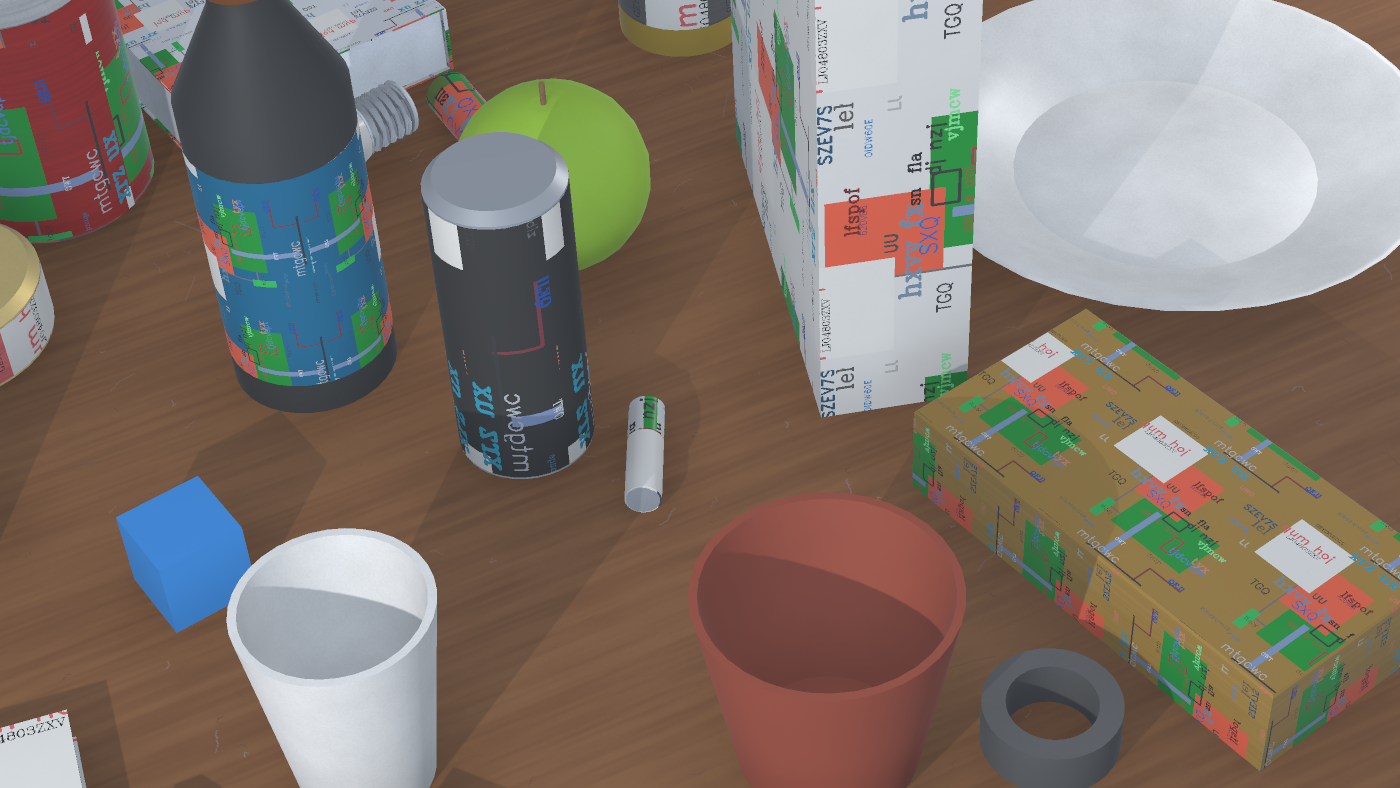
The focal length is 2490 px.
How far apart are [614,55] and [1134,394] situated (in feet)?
1.14

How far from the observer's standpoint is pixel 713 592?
2.715 feet

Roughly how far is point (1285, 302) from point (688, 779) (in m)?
0.34

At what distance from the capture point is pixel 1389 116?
3.520 ft

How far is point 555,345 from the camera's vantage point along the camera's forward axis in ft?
3.01

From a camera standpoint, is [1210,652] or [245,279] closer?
[1210,652]

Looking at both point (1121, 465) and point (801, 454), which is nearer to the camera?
point (1121, 465)

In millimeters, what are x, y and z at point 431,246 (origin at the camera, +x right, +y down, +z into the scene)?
(-97, -53, 898)

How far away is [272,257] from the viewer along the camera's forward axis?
939 mm

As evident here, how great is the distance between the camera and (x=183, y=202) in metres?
1.10

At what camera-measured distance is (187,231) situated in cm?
108.1

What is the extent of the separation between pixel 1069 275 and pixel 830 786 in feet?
0.92

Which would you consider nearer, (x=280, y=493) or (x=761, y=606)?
(x=761, y=606)

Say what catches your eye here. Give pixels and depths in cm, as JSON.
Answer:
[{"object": "box", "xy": [1170, 533], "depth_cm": 87.3}, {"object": "block", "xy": [185, 552], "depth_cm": 89.6}]

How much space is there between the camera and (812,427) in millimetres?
977

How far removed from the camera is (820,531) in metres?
0.84

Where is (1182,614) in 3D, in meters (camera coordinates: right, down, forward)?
(0.164, 0.075, 0.846)

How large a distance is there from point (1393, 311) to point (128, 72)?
21.20 inches
